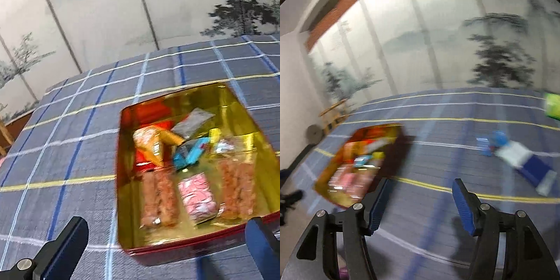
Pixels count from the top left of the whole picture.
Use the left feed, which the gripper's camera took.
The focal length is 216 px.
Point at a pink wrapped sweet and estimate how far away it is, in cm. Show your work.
Location: (198, 199)
Edge pixels: (189, 178), (206, 220)
Size in pixels = sqrt((206 - 189)^2 + (220 - 178)^2) = 45 px
Real size: about 5.0 cm
Distance from the camera = focal length * real size / size in pixels = 216 * 5.0 / 45 = 24.0 cm
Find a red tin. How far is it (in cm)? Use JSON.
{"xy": [203, 248], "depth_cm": 18.9}
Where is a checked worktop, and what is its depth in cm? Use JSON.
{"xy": [63, 167], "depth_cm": 35.7}
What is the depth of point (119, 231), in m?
0.195
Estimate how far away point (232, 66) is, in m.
0.456
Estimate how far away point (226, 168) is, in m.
0.245
